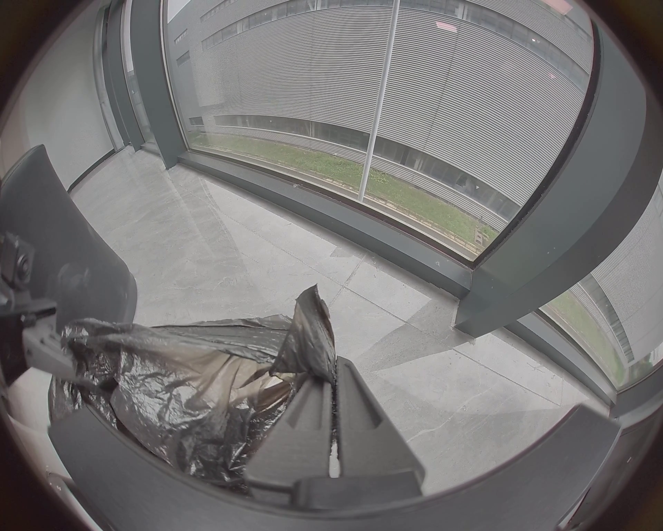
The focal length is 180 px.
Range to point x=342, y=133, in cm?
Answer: 36.1 cm
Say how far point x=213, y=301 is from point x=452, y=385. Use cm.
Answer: 52.8 cm
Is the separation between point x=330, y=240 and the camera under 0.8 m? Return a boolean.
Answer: True
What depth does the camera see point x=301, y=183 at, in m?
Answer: 0.520 m
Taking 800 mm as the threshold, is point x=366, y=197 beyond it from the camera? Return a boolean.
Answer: False
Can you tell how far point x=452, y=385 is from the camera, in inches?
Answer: 10.8 in
